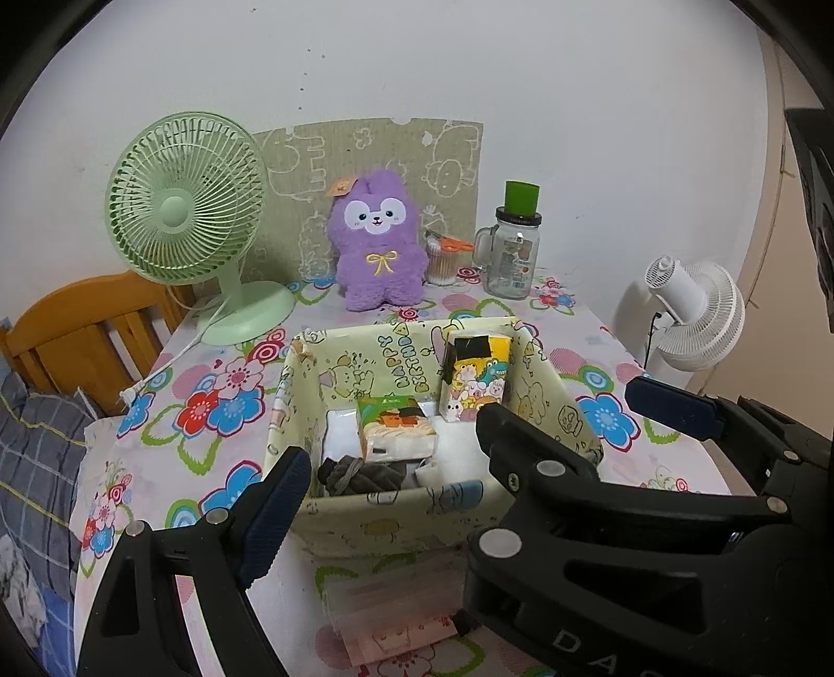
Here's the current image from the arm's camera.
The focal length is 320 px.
<question>Turned a quarter turn clockwise, would the green lid sit above the green desk fan at pixel [188, 208] in the picture?</question>
<answer>No.</answer>
<question>If you were aiming the camera, would you swing it right or left to put the green desk fan at pixel [188, 208] dead centre?</question>
<answer>Left.</answer>
<question>Which has fewer pixel columns between it and the image's left edge: the pink packet at pixel [395, 635] or the white fan at pixel [693, 317]?</question>
<answer>The pink packet.</answer>
<question>In a left-right flipped copy of this picture, which side would the white fan at pixel [693, 317] be on relative to the green lid, left or right?</question>
<answer>Left.</answer>
